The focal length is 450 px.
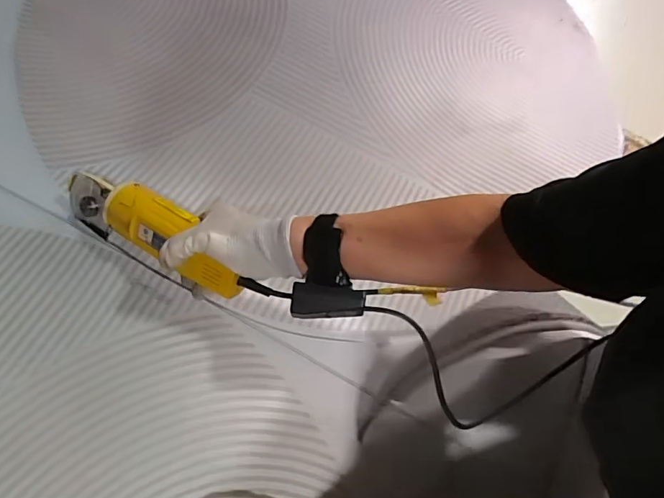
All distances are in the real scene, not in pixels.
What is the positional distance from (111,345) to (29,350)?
8.2cm

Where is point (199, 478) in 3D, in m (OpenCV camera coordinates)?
(-0.136, 0.235, 0.460)

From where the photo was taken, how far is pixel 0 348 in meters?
0.474

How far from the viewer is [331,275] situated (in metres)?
0.430

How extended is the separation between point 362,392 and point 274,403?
101 mm

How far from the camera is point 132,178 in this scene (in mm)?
592

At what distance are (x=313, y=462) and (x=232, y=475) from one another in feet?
0.281

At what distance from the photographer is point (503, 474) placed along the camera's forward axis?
509 millimetres

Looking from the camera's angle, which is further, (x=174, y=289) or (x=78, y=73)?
(x=78, y=73)

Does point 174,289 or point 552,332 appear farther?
point 174,289

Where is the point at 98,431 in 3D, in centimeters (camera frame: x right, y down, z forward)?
(-23.9, 18.7, 46.0)

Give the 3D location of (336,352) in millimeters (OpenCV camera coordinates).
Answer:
(5, 122, 531)

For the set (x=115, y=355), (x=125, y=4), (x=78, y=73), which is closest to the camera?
(x=115, y=355)

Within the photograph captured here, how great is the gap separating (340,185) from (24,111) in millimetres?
424

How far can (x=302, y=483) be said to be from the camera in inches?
18.65

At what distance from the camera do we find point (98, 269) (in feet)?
1.688

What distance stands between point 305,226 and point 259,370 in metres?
0.185

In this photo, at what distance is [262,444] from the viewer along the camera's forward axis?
0.483 m

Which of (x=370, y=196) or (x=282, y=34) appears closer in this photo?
(x=370, y=196)

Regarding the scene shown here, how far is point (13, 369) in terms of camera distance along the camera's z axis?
0.468 metres

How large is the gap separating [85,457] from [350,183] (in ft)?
1.490

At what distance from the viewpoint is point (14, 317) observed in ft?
1.603

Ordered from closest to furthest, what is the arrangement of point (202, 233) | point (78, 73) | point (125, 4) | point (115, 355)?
point (202, 233) < point (115, 355) < point (78, 73) < point (125, 4)
